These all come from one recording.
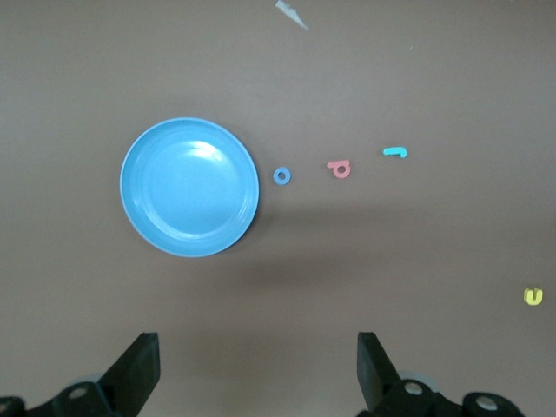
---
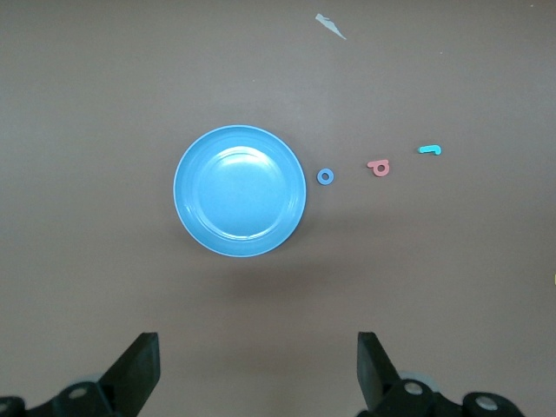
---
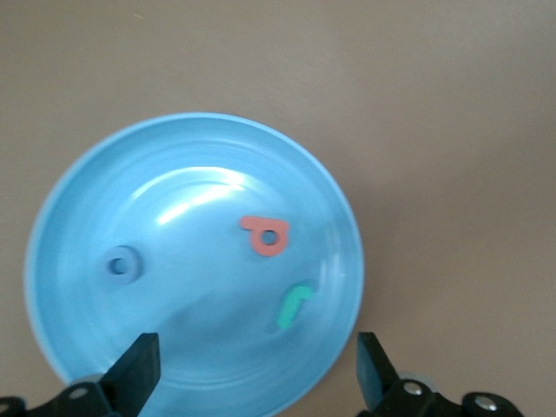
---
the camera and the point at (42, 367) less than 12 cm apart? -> No
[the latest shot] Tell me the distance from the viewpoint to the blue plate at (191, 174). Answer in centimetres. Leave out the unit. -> 21.8
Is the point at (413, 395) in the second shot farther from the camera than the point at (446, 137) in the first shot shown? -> No
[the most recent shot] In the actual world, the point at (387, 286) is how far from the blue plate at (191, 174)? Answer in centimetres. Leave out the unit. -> 16.1
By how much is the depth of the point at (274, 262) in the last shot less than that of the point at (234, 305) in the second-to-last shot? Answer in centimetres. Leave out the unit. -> 32.5
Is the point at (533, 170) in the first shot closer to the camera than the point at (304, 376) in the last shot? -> No
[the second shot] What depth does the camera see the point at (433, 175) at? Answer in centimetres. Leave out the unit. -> 52.4
